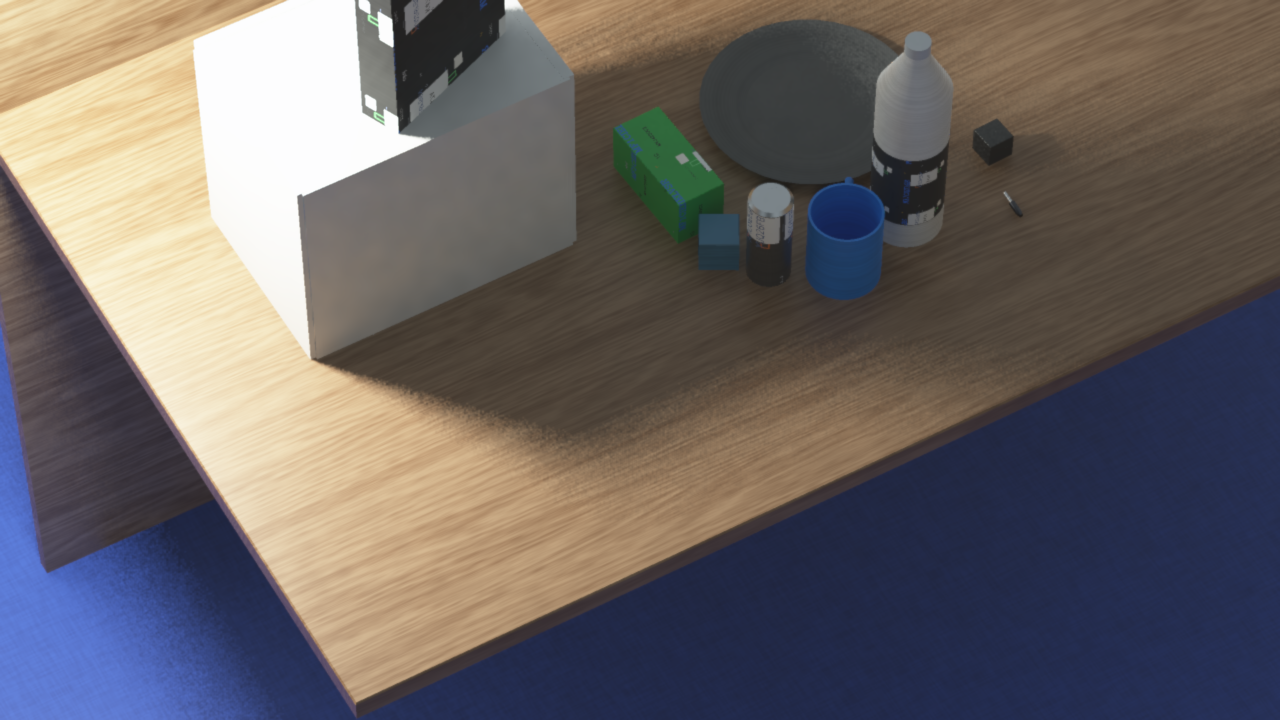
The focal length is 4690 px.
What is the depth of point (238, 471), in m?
5.297
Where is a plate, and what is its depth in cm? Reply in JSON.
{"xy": [796, 100], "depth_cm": 564.0}
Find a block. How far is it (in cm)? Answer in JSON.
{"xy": [992, 142], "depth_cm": 555.9}
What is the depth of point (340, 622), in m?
5.168
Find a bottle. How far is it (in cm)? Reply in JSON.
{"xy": [912, 143], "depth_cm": 535.7}
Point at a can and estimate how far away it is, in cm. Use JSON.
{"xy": [769, 234], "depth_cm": 538.4}
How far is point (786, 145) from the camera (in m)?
5.595
